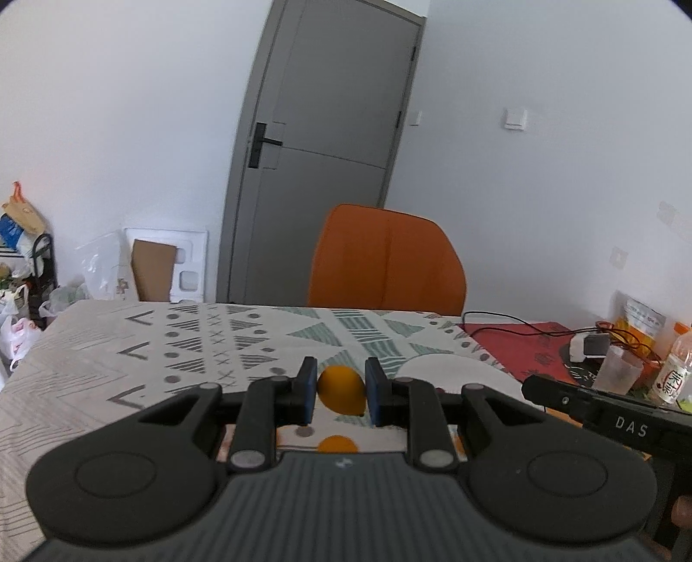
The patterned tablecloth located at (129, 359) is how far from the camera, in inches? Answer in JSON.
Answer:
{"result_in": 12.2}
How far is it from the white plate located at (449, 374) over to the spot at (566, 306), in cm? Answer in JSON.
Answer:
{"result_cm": 66.9}
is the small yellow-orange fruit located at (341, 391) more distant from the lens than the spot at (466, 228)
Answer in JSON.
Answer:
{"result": false}
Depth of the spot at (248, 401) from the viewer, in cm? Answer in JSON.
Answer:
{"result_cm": 8.4}
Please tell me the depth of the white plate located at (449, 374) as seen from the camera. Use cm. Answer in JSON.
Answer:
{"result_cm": 39.7}
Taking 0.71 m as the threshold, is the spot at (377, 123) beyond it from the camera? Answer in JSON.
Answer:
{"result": true}
